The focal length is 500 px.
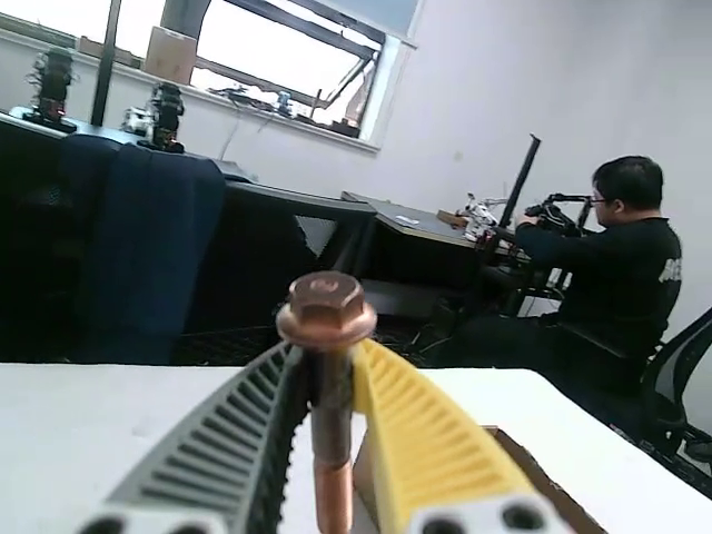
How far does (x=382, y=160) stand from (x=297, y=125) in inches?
18.48

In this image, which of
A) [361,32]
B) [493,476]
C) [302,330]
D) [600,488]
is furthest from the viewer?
[361,32]

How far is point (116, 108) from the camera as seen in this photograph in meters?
2.030

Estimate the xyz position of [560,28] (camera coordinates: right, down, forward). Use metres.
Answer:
(1.111, -1.203, 2.624)

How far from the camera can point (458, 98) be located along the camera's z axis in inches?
101.41

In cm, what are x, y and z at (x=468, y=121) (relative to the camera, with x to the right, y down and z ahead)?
(64.1, -72.2, 262.9)

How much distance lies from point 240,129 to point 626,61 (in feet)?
6.518

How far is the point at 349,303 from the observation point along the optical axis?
0.355 feet

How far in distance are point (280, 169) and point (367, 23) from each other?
76.6 centimetres

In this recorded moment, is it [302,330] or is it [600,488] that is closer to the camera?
[302,330]

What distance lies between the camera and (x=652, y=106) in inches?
96.76

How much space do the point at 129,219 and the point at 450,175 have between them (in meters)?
2.363

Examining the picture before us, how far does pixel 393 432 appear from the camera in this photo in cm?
9.1

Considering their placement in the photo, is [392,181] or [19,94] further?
[392,181]

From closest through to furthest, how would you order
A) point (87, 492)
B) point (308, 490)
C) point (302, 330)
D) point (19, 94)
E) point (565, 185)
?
point (302, 330)
point (87, 492)
point (308, 490)
point (19, 94)
point (565, 185)

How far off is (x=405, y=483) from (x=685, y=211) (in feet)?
8.592

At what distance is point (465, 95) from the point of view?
258.0 centimetres

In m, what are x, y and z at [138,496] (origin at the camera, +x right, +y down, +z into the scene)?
(-0.034, 0.039, 0.083)

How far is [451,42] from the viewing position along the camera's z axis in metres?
2.471

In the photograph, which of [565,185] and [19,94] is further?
[565,185]

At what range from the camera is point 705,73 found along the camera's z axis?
2250 millimetres

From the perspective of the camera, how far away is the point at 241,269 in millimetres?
605

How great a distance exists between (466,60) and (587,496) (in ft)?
7.823
